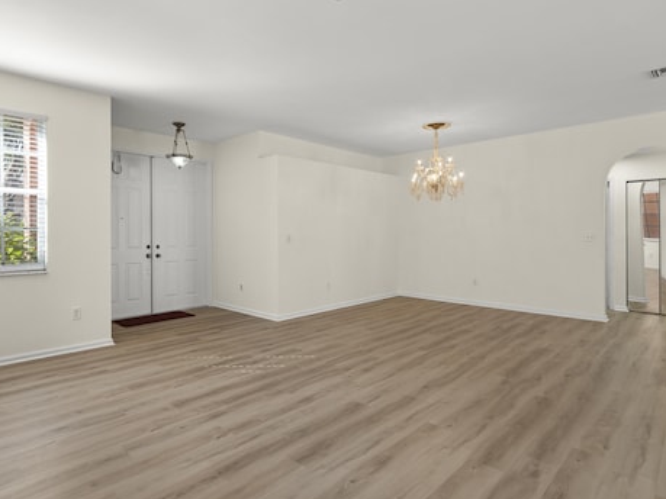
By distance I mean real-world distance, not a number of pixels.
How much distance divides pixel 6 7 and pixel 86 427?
298cm

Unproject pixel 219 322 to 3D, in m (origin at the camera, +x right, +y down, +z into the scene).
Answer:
(-1.67, 1.06, 5.71)

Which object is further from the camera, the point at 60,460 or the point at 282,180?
the point at 282,180

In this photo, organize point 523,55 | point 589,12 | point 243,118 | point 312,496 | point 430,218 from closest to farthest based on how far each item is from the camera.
point 312,496
point 589,12
point 523,55
point 243,118
point 430,218

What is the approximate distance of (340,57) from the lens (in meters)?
3.61

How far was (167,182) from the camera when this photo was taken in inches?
252

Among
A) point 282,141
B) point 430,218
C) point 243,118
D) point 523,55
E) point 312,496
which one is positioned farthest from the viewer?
point 430,218

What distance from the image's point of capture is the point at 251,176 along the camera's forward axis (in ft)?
20.3

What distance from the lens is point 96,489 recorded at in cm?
200

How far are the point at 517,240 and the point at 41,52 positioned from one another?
6865mm

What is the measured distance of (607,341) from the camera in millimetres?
5089

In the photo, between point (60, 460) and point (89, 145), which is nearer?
point (60, 460)

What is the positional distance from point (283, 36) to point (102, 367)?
11.5 feet

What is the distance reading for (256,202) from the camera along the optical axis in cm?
611

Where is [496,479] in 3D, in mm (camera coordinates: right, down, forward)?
(868, 1231, 2268)

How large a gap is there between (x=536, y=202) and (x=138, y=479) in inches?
260

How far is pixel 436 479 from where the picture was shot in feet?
7.35

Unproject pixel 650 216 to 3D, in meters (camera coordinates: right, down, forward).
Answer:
(8.48, -0.91, 11.44)

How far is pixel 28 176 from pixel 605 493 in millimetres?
5239

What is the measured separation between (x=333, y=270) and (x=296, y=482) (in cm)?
476

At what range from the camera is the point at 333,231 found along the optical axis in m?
6.80

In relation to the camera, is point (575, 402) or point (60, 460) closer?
point (60, 460)

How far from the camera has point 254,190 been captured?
20.1 ft
